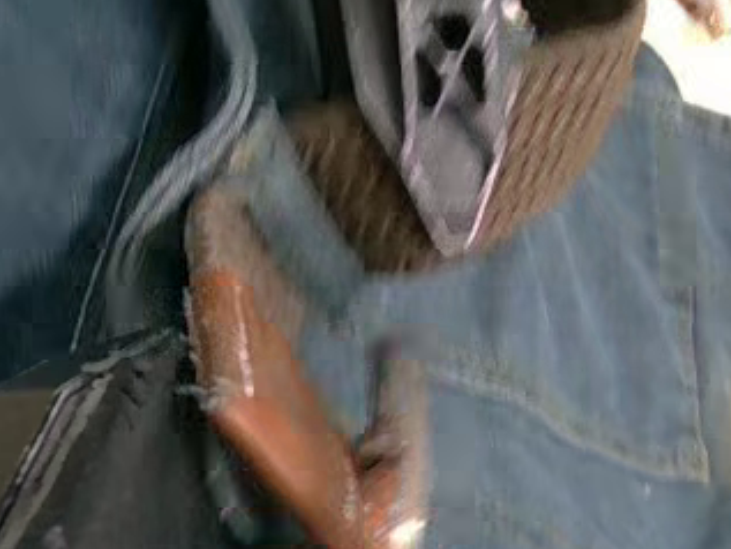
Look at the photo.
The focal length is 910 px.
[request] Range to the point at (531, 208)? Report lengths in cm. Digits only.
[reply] 15
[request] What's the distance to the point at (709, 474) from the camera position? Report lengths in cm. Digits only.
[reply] 31
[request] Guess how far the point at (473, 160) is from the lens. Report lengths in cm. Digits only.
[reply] 14
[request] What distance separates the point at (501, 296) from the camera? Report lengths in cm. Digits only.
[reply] 26
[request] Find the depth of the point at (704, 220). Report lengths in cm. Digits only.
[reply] 36
